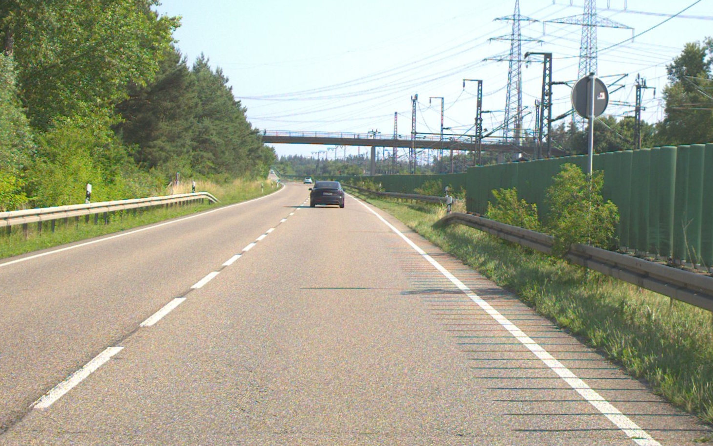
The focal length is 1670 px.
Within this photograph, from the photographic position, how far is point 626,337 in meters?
15.2

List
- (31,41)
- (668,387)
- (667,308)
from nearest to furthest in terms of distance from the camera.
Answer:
(668,387) < (667,308) < (31,41)

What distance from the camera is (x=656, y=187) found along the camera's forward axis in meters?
19.4

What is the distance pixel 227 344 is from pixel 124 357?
1385 millimetres

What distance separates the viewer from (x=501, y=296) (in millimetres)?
21716

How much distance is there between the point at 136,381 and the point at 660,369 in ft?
13.4

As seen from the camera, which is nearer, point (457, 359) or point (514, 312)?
point (457, 359)

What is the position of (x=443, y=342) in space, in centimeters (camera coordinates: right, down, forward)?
(81, 111, 1564)

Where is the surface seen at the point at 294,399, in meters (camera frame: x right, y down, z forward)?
(-0.43, 1.21, 11.55)

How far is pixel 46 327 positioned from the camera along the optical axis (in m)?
16.8

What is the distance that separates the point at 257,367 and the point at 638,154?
8772 millimetres

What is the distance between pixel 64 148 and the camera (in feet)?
193

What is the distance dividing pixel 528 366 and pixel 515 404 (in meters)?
2.39

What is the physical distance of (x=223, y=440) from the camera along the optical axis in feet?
31.8

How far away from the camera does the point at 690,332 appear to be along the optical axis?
1526 centimetres

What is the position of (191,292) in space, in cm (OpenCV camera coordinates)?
(-216, 90, 2179)

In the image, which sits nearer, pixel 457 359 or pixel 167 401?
pixel 167 401

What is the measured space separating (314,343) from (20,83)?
4683cm

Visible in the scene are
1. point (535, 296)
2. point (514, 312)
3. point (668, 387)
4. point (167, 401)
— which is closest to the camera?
point (167, 401)

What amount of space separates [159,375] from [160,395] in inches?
46.9

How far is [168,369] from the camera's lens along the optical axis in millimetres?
13256

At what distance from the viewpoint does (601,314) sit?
1736cm

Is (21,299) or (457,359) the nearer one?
(457,359)
